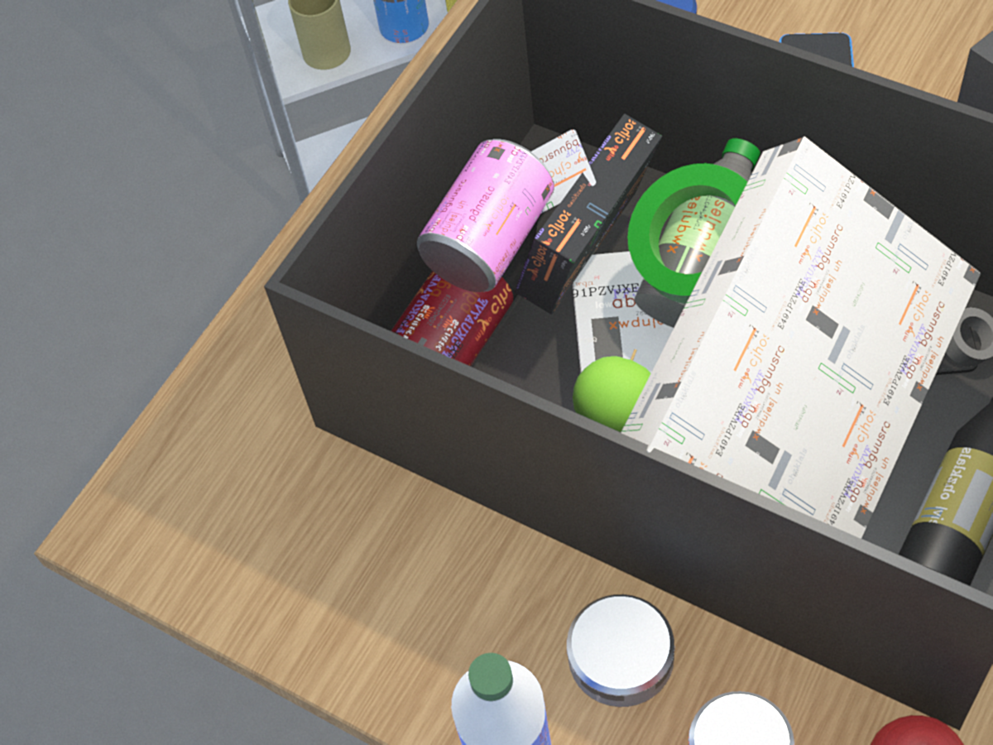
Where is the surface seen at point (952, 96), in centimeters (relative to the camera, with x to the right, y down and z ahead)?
(44.8, -27.1, 154.6)

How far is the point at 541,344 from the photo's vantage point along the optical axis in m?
1.43

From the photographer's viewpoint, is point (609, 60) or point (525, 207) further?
point (609, 60)

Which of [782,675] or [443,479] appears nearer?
[782,675]

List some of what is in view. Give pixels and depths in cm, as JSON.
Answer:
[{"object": "box", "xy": [587, 214], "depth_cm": 131.5}, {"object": "can", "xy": [486, 215], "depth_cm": 126.5}]

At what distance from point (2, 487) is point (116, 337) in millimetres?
293

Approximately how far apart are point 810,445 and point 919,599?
150mm

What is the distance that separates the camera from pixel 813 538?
3.559 ft

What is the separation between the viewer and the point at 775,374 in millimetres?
1164

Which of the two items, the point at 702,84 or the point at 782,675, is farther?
the point at 702,84

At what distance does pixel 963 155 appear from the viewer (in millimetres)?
1292

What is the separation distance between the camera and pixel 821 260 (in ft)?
3.90

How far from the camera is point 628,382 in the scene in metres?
1.25

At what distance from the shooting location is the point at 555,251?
1.29 m

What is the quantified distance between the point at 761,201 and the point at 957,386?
0.31 m

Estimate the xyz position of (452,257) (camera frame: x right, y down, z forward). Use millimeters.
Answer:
(-36, -93, 1272)

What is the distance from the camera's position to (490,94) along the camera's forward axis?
4.740 feet

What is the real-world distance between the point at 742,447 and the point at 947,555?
208 millimetres
